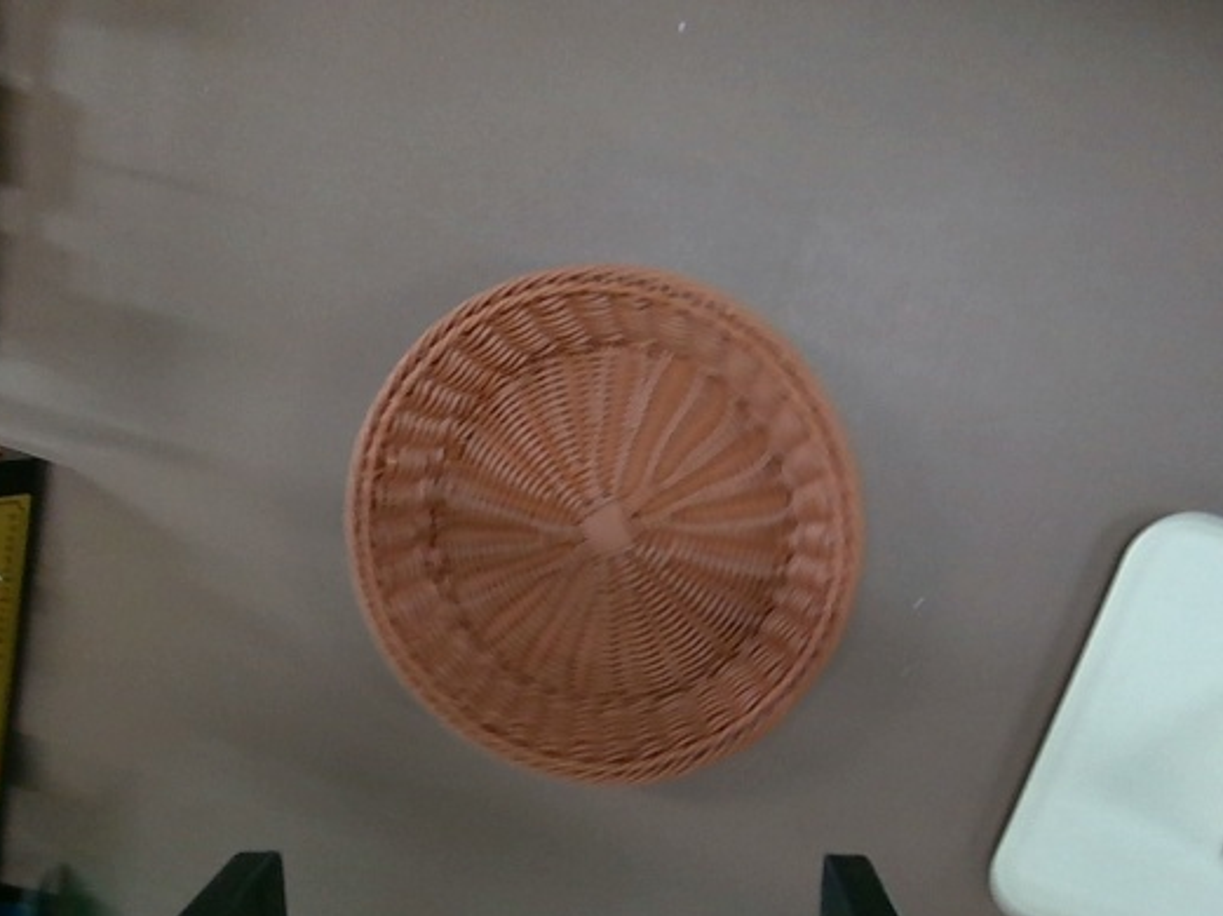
the basket width estimate = 29.3 centimeters
